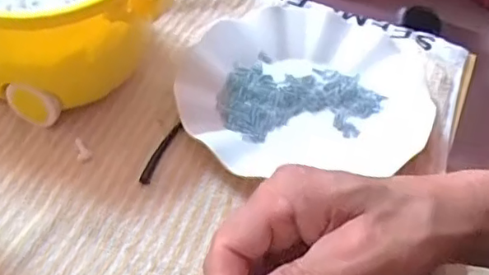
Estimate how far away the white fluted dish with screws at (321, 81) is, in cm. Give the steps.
Endpoints: (174, 93), (431, 93)
Physical size ≈ 19.5 cm
Size in the image = 431 − 174 = 257 px
Focal length ≈ 590 px
Depth = focal length × physical size / size in the image = 590 × 19.5 / 257 = 44.8 cm
